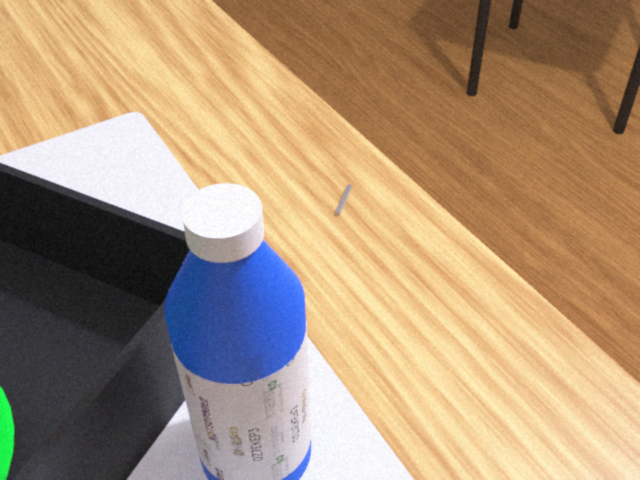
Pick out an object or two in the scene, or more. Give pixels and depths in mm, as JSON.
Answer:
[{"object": "bottle", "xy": [240, 342], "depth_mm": 302}]

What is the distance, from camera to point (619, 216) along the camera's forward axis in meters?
1.69

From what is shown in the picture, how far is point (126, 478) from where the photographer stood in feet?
1.31

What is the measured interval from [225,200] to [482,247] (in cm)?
26.9

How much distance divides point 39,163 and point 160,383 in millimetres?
263

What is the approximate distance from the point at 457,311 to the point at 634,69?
59.31 inches

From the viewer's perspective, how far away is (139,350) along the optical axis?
36.9 centimetres

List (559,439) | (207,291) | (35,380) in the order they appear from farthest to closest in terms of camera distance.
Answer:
(35,380)
(559,439)
(207,291)

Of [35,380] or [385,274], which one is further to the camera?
[385,274]

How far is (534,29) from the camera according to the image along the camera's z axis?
2.25 meters

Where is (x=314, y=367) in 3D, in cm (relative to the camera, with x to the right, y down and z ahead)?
(-0.3, 7.5, 44.8)

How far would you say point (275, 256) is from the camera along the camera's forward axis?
313 millimetres

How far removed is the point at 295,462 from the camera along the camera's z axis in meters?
0.38

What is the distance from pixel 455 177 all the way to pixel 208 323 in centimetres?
154.1

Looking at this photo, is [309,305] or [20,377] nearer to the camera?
[20,377]

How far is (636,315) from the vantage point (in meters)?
1.49

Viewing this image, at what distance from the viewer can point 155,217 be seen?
54.1cm

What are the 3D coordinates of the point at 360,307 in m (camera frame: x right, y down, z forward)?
(0.025, 0.042, 0.481)
